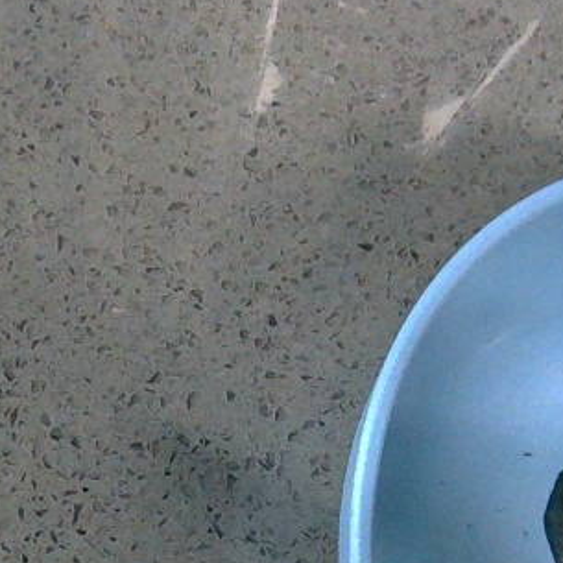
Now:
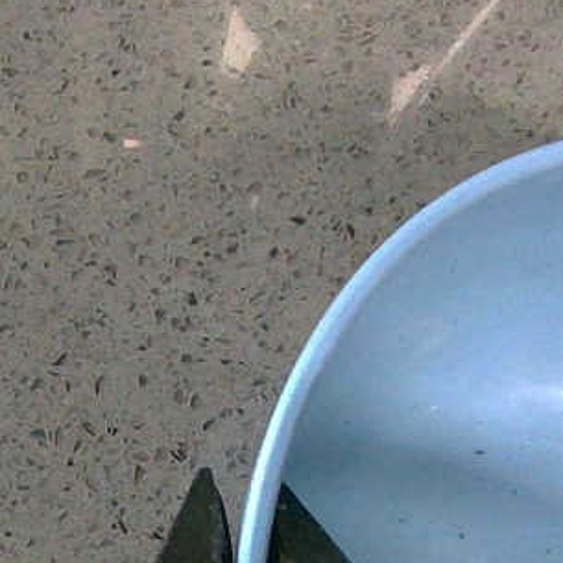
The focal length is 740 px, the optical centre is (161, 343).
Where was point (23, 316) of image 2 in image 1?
[118, 338]
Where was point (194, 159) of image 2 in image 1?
[268, 192]
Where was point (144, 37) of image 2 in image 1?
[218, 81]
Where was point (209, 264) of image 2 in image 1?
[287, 288]
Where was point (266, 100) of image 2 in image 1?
[331, 137]
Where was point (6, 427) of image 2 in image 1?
[107, 440]
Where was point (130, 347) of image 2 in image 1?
[217, 366]
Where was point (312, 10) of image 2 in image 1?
[370, 54]
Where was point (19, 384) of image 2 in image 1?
[117, 401]
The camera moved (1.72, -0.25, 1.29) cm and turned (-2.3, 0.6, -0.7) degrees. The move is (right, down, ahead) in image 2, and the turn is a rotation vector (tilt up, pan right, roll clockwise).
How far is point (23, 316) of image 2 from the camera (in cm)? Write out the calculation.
Same point in image 1: (118, 338)
Lens distortion: small
Corrected for the turn = (118, 338) rotated by (2.3, -0.6, 0.7) degrees = (110, 308)
Shift in x = 110 - 23 = 87 px
Pixels from centre = 110 - 161 = -51 px
Depth = (focal length × move right - pixels from centre × move ahead) / shift = (740 × 1.72 - (-51) × 1.29) / 87 = (1272.8 - (-65.79)) / 87 = 1338.59 / 87 = 15.4 cm
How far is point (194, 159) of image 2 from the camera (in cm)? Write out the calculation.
Same point in image 1: (268, 192)
Lens distortion: small
Corrected for the turn = (268, 192) rotated by (2.3, -0.6, 0.7) degrees = (263, 162)
Shift in x = 263 - 194 = 69 px
Pixels from centre = 263 - 161 = 102 px
Depth = (focal length × move right - pixels from centre × move ahead) / shift = (740 × 1.72 - 102 × 1.29) / 69 = (1272.8 - 131.58) / 69 = 1141.22 / 69 = 16.5 cm
